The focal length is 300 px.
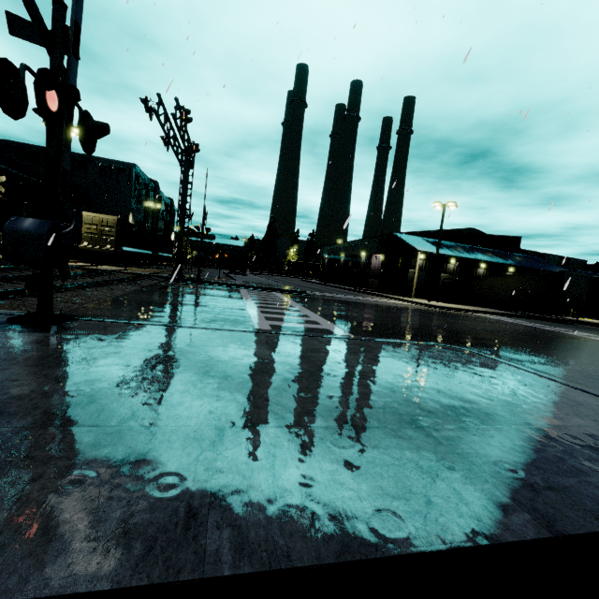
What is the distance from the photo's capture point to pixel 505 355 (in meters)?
8.61

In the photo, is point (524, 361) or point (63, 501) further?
point (524, 361)

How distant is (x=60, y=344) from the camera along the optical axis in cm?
404

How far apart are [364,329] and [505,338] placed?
667 centimetres

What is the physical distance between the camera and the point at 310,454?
228cm

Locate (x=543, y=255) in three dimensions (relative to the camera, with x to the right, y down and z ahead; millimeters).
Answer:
(45689, -8156, 56125)

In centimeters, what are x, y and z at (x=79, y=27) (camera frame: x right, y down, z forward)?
(-390, -482, 530)

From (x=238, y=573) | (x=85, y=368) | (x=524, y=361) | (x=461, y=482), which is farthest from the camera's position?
(x=524, y=361)

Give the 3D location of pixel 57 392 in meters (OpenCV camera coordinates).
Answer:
(-2.22, 0.85, 2.74)

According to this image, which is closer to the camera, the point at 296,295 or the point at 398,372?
the point at 398,372

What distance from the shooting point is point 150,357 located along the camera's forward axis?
3.96 m

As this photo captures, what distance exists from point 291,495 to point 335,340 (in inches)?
188

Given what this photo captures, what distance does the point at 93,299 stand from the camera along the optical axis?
9164 millimetres

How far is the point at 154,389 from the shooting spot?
3043 mm

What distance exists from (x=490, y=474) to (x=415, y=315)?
15601 millimetres

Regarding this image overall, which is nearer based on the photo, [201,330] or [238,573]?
[238,573]

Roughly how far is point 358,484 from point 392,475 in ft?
0.98

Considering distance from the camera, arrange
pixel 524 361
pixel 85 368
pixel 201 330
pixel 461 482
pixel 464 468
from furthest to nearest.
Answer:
pixel 524 361
pixel 201 330
pixel 85 368
pixel 464 468
pixel 461 482

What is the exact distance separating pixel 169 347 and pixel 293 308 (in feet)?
30.1

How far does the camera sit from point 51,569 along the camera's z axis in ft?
4.11

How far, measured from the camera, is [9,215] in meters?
33.2

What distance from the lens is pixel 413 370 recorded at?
4918 mm

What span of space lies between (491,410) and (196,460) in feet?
11.2
